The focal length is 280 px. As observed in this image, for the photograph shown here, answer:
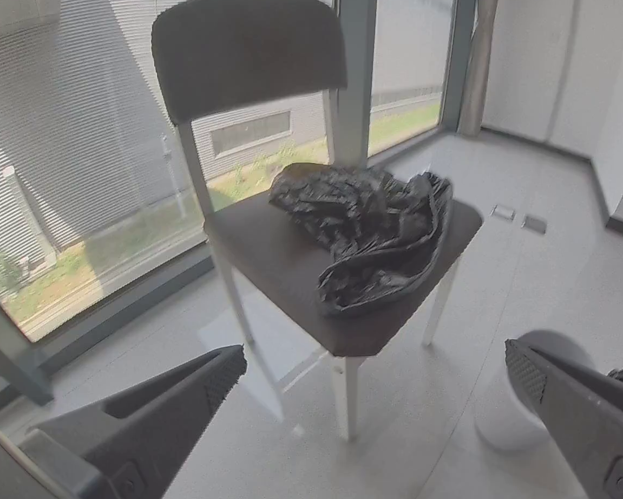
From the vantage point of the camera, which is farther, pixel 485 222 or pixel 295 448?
pixel 485 222

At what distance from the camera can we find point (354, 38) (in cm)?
93.5

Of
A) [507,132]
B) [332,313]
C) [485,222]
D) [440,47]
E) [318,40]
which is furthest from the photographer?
[507,132]

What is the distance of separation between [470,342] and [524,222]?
2.649 ft

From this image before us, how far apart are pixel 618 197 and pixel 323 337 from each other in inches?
67.96

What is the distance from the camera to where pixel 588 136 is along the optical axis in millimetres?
1540

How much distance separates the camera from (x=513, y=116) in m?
1.932

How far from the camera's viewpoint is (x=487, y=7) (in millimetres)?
1389

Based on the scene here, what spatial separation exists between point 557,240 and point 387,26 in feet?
4.642

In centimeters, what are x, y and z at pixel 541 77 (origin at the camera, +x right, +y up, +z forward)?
(191.6, 143.8, 158.0)

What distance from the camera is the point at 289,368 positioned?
72.1 cm

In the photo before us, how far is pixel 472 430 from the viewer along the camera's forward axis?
1.757 ft

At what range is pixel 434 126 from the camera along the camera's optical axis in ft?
6.893

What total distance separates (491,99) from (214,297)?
105.75 inches

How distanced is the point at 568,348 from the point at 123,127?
1.200 m

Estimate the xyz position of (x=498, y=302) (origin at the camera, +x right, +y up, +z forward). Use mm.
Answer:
(608, -193, 799)

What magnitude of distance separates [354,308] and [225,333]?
0.614m

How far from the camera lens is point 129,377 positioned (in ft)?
2.278

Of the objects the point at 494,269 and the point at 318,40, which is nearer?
the point at 318,40

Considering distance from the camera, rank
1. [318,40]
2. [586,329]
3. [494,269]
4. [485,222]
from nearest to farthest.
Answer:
1. [318,40]
2. [586,329]
3. [494,269]
4. [485,222]

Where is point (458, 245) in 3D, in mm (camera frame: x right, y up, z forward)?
(220, 2, 387)

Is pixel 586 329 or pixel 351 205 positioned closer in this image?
pixel 351 205

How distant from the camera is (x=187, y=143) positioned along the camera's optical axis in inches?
17.39
